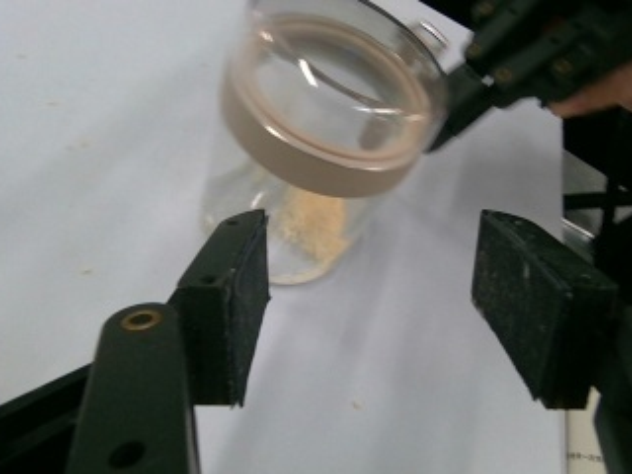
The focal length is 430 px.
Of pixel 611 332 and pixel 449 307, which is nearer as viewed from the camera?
pixel 611 332

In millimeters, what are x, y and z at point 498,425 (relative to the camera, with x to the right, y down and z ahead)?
(93, 96, 213)

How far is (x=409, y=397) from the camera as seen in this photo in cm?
20.6

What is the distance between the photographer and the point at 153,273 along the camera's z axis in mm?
195

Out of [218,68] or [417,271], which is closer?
[417,271]

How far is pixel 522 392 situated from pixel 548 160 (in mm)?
204

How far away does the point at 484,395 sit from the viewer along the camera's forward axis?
21.9 centimetres

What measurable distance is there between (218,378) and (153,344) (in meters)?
0.016

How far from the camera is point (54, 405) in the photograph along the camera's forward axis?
0.213 feet

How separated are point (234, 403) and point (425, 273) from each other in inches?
7.35

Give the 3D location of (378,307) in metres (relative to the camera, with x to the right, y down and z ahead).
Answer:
(0.033, 0.037, 0.225)

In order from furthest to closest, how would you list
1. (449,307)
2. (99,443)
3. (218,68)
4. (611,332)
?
(218,68), (449,307), (611,332), (99,443)

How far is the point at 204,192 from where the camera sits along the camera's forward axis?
225mm

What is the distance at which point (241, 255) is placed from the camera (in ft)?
0.274

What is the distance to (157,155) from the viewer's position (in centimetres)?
22.7

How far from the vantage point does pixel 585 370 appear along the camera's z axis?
7.2cm

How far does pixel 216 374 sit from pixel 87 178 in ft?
0.555

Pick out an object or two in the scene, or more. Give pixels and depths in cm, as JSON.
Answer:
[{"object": "lid", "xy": [336, 101], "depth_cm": 12.8}]
